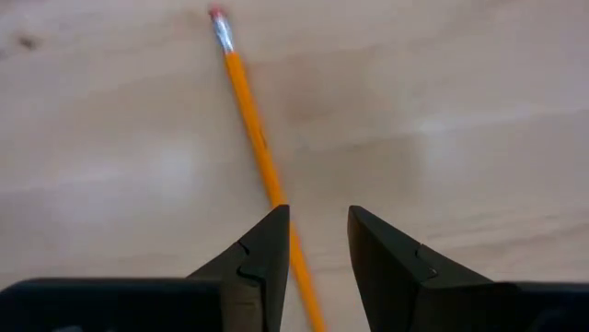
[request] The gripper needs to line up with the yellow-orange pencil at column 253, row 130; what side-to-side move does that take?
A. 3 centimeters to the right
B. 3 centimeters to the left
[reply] B
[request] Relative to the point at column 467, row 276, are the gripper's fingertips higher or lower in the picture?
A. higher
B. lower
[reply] A
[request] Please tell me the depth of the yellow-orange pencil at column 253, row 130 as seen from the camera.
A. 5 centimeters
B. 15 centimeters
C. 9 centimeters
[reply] B
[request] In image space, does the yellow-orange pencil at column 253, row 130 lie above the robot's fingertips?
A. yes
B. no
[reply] A
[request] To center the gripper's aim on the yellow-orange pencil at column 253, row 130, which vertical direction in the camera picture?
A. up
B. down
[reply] A
